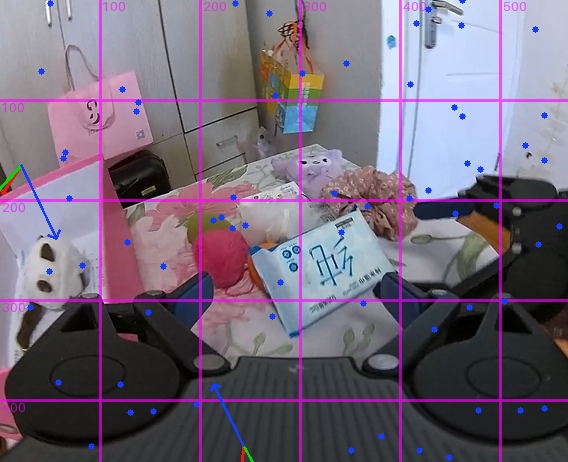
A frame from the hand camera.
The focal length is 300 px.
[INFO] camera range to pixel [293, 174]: 39.9 cm
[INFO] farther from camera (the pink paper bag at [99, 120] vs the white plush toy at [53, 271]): The pink paper bag
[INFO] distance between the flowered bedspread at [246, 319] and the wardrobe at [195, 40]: 102.4 cm
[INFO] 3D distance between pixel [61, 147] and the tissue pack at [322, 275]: 86.3 cm
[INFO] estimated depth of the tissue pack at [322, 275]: 25.4 cm
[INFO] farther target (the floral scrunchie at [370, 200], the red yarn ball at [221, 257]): The floral scrunchie
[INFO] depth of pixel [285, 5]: 78.4 cm
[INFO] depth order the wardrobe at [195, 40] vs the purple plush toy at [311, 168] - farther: The wardrobe
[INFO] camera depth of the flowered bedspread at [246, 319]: 26.1 cm
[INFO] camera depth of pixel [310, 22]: 72.9 cm
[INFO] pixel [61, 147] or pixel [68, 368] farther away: Pixel [61, 147]
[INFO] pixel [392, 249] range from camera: 31.1 cm
